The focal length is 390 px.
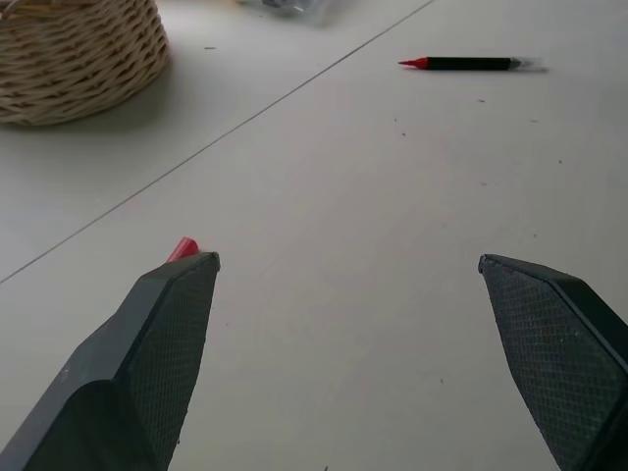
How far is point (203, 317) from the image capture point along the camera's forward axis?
89 millimetres

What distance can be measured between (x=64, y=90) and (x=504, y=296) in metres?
0.365

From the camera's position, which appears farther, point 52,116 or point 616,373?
point 52,116

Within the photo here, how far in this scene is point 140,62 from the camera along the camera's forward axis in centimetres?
35.3

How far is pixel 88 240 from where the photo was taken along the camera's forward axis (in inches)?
10.83

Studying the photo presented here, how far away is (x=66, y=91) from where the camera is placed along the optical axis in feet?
1.044

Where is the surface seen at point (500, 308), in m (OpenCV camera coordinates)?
(0.045, 0.018, 0.094)

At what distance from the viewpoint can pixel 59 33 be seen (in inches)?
11.82

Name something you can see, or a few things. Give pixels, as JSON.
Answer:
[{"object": "cap", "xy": [183, 248]}]

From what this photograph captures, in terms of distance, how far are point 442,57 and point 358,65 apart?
0.267 feet

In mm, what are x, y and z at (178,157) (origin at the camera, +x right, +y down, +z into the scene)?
(-112, -66, 319)

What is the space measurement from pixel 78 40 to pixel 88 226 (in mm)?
153

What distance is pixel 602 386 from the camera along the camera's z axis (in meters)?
0.061

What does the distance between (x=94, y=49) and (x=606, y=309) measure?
14.81 inches

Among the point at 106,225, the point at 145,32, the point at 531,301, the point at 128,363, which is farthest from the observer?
the point at 145,32

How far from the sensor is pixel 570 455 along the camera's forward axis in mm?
67

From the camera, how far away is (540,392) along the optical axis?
7.6 centimetres

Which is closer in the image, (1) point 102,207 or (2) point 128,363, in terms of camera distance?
(2) point 128,363
